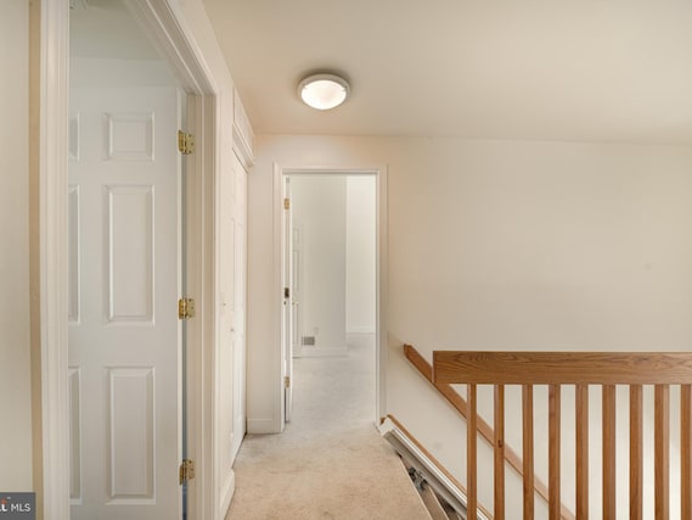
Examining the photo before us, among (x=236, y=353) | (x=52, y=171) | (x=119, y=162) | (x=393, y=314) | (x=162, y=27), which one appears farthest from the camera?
(x=393, y=314)

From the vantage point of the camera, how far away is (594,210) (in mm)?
2686

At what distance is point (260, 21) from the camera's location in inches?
58.1

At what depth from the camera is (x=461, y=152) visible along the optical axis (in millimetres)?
2625

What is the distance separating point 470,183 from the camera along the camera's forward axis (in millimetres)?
2624

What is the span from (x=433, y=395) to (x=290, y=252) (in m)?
1.57

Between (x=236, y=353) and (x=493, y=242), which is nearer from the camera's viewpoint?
(x=236, y=353)

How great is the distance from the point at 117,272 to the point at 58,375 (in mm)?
992

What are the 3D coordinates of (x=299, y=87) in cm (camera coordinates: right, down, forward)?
(-26, -98, 189)

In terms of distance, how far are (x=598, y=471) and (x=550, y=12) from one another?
310 centimetres

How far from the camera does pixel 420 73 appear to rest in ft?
6.08

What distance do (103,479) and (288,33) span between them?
2.15 meters

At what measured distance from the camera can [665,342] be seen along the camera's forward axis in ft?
8.83

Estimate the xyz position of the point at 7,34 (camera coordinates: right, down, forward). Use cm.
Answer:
(-53, -35, 51)

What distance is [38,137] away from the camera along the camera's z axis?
55cm

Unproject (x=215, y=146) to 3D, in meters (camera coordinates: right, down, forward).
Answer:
(-0.59, -0.51, 1.48)

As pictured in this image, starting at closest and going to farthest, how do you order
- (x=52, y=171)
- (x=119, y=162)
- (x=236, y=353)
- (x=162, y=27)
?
(x=52, y=171)
(x=162, y=27)
(x=119, y=162)
(x=236, y=353)

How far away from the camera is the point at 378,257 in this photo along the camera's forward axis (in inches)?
99.8

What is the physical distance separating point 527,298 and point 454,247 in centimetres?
70

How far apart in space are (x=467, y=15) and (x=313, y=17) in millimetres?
672

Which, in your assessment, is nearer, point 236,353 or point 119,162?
point 119,162

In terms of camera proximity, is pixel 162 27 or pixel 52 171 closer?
pixel 52 171

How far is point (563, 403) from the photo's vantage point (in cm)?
265
